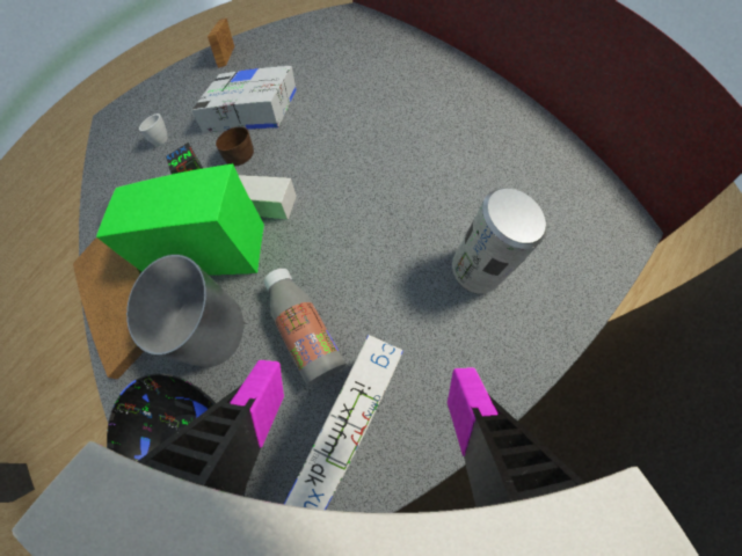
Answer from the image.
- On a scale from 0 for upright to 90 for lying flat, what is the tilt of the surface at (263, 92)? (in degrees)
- 90°
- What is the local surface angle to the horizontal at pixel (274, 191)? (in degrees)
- 0°
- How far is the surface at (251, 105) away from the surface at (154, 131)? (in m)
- 0.208 m
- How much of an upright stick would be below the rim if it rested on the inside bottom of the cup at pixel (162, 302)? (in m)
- 0.088 m
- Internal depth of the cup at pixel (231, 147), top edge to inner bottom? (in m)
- 0.037 m
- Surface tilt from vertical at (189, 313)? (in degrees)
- 90°
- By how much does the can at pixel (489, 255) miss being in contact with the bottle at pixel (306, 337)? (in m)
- 0.157 m
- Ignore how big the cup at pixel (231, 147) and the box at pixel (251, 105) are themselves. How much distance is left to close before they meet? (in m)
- 0.039 m
